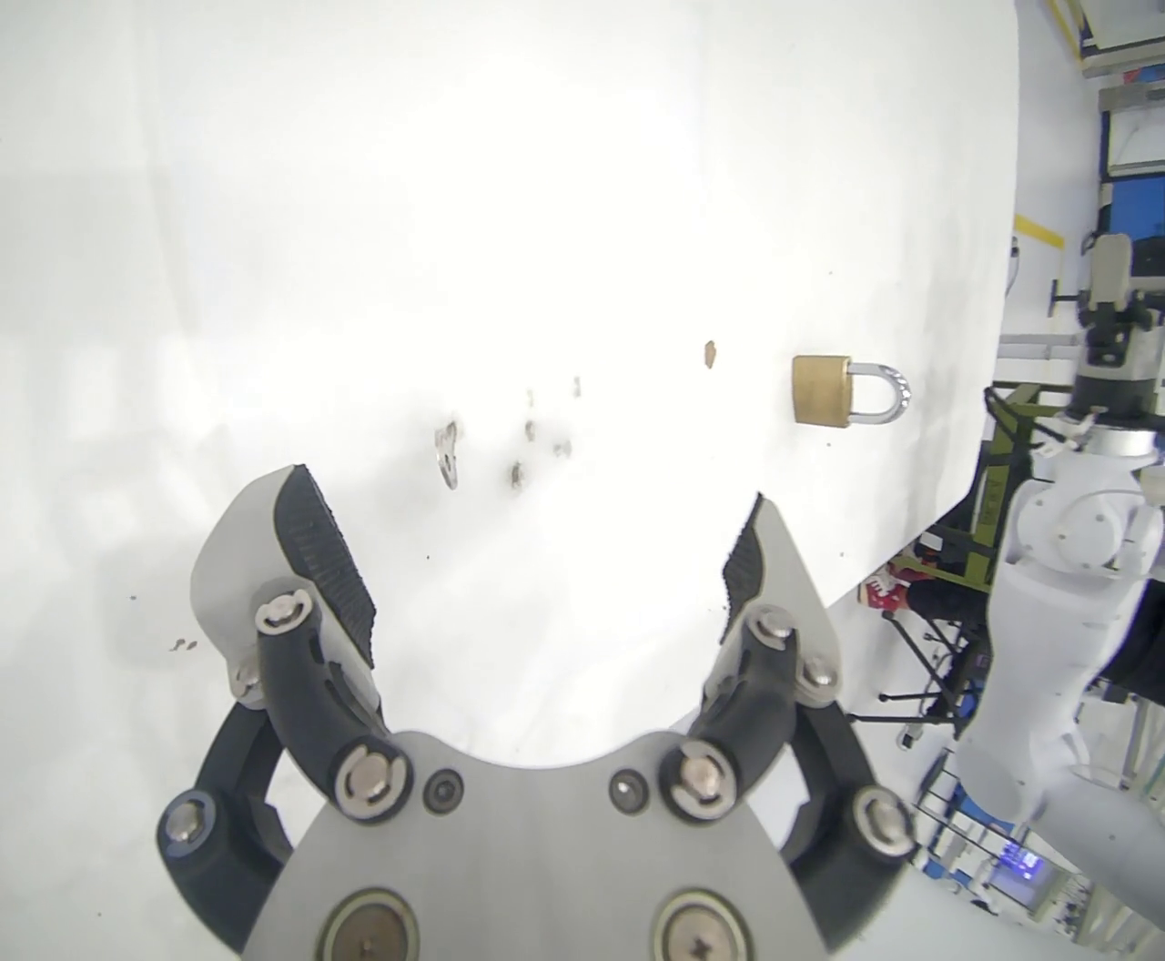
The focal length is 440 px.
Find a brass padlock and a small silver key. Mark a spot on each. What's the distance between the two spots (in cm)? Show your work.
Brass padlock: pixel (841, 391), depth ≈ 25.8 cm
Small silver key: pixel (447, 451), depth ≈ 16.3 cm
Offset in the image plane ≈ 21.9 cm
Depth offset = 25.8 - 16.3 = 9.5 cm
Total distance = √(offset in the image plane² + depth offset²) = √(21.9² + 9.5²) = 23.9 cm
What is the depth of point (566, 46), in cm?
15.3
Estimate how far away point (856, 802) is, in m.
0.07
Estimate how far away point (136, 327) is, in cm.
10.9
